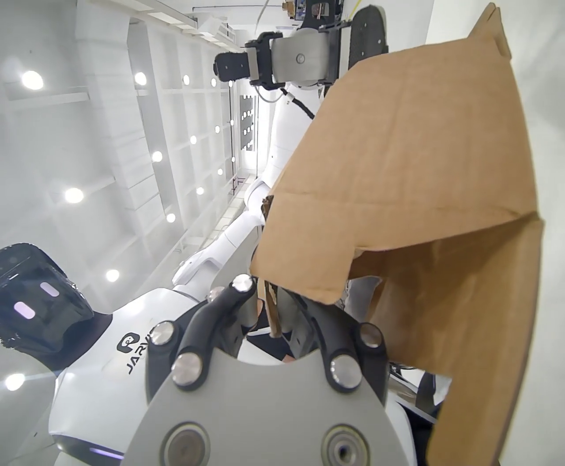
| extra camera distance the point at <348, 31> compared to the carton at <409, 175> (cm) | 9.4 |
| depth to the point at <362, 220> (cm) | 6.6 |
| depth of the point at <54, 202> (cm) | 319.7 |
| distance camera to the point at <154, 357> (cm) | 6.3 |
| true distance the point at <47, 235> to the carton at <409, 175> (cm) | 473.1 |
